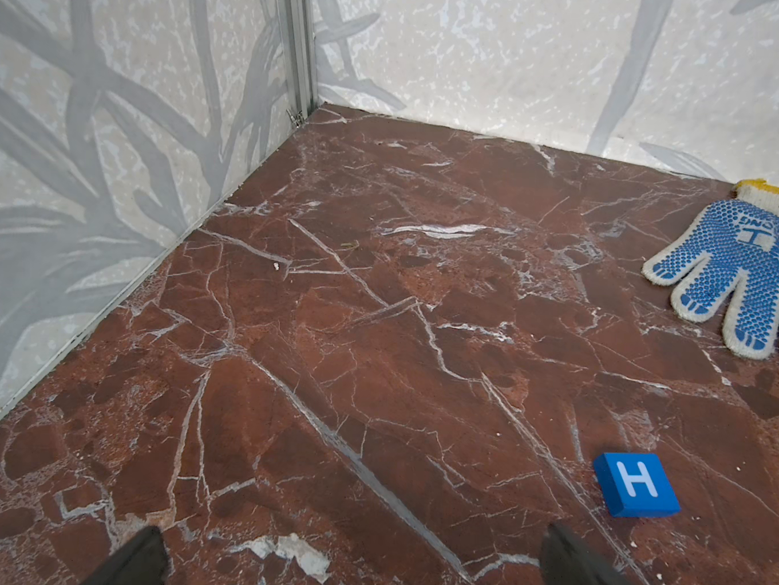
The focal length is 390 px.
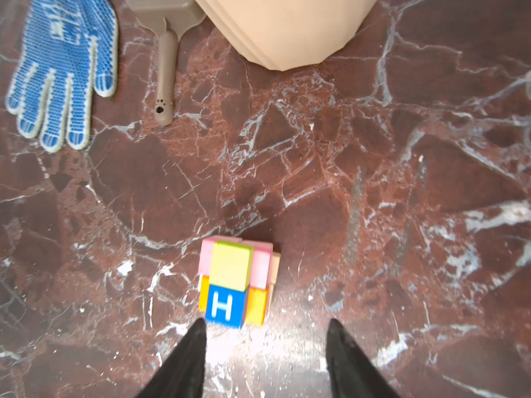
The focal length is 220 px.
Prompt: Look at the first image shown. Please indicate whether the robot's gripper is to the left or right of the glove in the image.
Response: left

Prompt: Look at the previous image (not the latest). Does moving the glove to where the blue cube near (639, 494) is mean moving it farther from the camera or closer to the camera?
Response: closer

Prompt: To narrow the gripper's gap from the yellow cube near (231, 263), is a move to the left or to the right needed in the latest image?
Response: left

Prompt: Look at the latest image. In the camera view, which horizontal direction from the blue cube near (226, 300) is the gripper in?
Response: right

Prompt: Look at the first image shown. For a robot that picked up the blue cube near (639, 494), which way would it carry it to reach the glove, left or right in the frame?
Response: right

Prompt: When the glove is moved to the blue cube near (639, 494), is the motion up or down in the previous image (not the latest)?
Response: down

